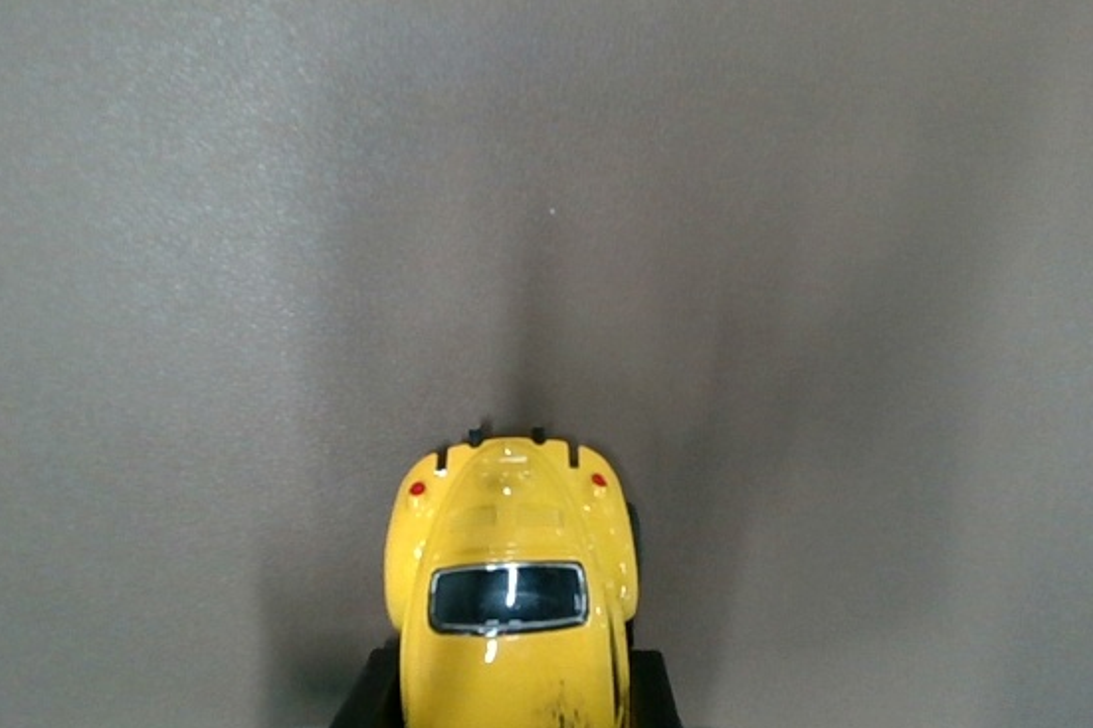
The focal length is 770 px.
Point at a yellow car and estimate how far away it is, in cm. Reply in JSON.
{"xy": [511, 564], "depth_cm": 12.2}
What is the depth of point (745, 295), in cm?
15.0
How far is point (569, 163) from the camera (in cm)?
14.1
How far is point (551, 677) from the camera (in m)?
0.119
